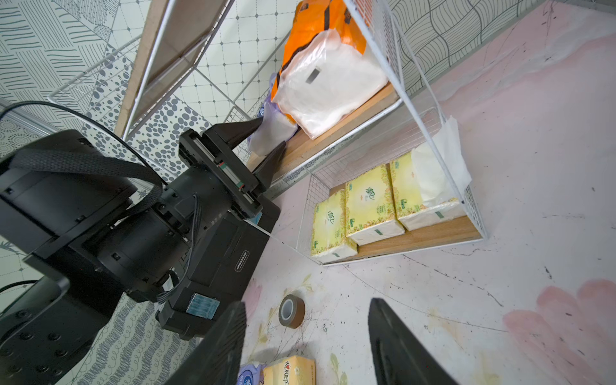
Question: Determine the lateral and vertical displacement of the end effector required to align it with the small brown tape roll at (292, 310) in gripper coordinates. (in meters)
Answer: 0.029 meters to the left, 0.324 meters down

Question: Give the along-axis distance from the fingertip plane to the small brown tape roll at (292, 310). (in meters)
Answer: about 0.232 meters

